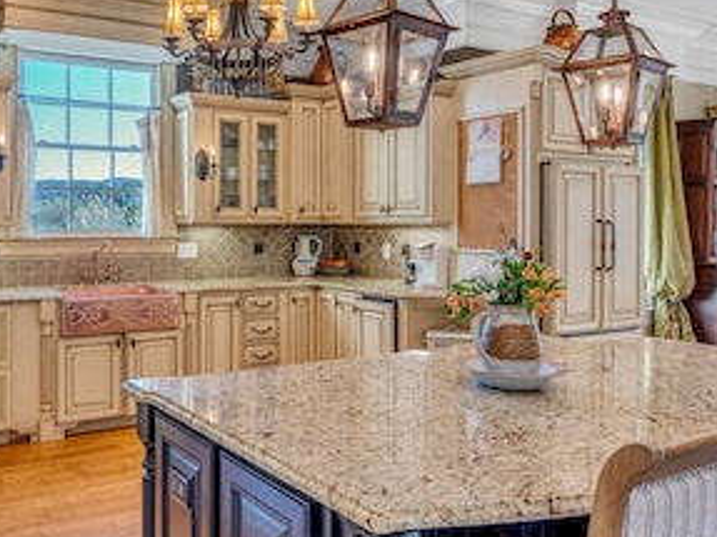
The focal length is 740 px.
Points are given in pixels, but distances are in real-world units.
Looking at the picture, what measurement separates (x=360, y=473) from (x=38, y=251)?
3.93 metres

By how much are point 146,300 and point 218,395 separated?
2718mm

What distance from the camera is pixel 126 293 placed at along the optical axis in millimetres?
4585

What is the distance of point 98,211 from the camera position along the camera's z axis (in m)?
5.06

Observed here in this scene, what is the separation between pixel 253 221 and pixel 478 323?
338 cm

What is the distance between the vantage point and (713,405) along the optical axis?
2142 millimetres

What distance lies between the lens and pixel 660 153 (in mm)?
6504

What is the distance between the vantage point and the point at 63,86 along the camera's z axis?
4.86 m

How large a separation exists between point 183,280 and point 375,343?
150cm

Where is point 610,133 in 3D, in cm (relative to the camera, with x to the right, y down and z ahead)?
(78, -44, 255)

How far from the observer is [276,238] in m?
5.90

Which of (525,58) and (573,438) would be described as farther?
(525,58)

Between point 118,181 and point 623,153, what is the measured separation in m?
3.42

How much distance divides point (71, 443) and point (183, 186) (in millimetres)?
1948

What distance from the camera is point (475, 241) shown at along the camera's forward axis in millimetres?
5016

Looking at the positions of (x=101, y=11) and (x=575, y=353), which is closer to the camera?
(x=575, y=353)

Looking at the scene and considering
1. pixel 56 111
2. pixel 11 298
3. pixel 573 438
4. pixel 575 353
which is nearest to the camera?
pixel 573 438

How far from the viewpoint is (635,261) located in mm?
5273

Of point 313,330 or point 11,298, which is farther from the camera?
point 313,330

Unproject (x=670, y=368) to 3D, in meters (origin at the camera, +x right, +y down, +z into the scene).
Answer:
(0.97, 0.31, 2.65)

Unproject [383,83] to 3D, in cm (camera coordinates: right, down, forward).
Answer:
(5, -48, 194)

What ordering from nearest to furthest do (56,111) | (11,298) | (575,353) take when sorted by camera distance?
(575,353), (11,298), (56,111)

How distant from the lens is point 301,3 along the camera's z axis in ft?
10.5
